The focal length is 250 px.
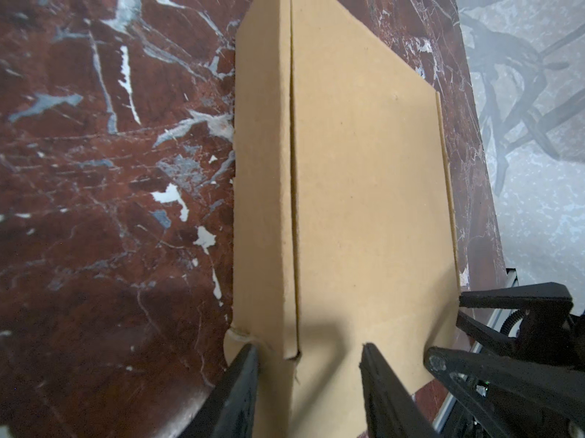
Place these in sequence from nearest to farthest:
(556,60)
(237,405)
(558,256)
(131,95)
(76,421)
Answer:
(237,405) < (76,421) < (131,95) < (556,60) < (558,256)

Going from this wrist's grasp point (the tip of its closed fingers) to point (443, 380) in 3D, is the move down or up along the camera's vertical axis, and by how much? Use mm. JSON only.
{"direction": "down", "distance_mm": 40}

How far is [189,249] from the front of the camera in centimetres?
12.0

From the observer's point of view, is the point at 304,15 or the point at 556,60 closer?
the point at 304,15

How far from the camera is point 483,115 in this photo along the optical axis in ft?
1.500

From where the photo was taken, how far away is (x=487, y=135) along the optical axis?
1.502 ft

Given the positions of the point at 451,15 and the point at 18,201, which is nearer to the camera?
the point at 18,201

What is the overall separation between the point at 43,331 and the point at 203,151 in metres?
0.087

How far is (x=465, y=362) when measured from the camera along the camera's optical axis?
5.07 inches

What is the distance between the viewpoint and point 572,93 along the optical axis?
36.3 cm

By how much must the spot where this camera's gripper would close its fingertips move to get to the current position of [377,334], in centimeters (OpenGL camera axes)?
(3.3, 0.1, -1.7)

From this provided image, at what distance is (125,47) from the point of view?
11.4 cm

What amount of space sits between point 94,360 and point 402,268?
5.41 inches

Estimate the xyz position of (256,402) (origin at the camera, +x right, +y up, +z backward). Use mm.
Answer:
(-13, -65, -94)

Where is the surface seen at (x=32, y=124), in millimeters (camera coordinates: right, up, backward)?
(-91, 31, -95)

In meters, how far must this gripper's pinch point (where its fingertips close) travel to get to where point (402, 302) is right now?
0.062

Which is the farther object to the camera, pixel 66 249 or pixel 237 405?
pixel 66 249

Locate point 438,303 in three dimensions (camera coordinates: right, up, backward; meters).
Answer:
(0.097, -0.052, -0.156)

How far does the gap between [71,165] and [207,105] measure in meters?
0.063

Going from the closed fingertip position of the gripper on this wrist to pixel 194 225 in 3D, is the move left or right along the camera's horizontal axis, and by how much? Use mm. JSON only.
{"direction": "left", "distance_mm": 53}

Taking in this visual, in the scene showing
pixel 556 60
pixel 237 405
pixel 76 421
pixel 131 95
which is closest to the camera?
pixel 237 405

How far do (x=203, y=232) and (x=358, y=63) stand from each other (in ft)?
0.367

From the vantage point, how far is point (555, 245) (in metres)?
0.413

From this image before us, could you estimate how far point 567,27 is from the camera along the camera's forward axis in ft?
1.164

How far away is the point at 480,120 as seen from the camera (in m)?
0.460

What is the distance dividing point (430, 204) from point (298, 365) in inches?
5.04

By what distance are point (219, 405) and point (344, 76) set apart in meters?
0.128
